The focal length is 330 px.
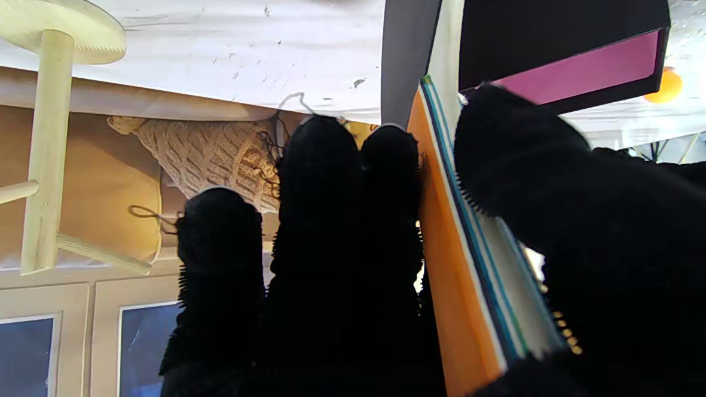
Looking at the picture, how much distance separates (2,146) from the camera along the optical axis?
0.40 metres

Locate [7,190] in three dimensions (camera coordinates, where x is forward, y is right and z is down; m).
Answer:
(0.212, -0.226, -0.005)

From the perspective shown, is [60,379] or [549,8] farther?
[60,379]

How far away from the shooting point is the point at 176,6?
24.7 centimetres

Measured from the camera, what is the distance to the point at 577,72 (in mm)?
296

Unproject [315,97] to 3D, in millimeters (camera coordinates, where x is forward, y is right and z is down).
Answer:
(424, -49, -131)

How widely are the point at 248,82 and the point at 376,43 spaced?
6.10 inches

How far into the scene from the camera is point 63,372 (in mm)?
390

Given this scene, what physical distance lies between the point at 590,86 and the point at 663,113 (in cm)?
45.9

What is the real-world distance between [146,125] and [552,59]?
508 mm

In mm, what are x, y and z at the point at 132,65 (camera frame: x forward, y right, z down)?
(323, -219, -132)

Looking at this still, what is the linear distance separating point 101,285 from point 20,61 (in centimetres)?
26.7

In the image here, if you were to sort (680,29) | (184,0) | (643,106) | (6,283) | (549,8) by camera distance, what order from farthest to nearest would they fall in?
(643,106) > (6,283) > (680,29) > (184,0) > (549,8)

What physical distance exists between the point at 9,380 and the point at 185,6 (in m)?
0.46

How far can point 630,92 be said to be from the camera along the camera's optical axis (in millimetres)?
280

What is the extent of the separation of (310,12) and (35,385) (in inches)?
20.12

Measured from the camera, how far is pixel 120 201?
0.44 m

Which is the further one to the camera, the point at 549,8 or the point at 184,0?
the point at 184,0

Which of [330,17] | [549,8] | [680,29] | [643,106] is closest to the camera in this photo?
[549,8]

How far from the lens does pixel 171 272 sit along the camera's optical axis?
17.96 inches

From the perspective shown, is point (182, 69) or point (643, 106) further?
point (643, 106)

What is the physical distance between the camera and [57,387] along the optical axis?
15.20 inches

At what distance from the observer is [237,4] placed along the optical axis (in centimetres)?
24.9
